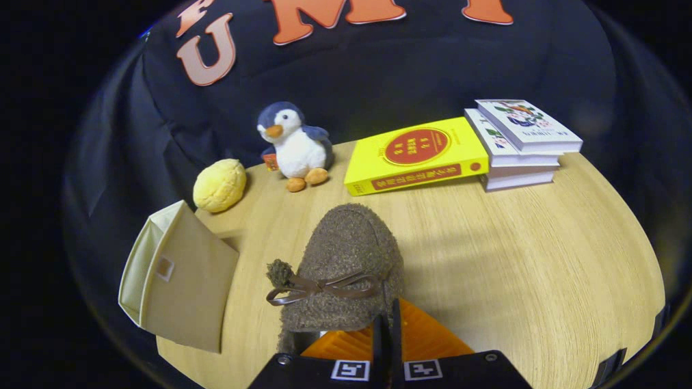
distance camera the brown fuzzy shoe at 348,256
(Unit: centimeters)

~14.4 centimeters

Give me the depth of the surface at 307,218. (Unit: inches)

~16.8 inches

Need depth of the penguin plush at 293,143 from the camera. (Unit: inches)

~18.3 inches

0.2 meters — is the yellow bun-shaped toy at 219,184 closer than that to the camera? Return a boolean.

false

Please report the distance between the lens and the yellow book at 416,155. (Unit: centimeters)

~37.9 centimeters

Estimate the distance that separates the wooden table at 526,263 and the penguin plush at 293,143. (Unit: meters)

~0.485 meters

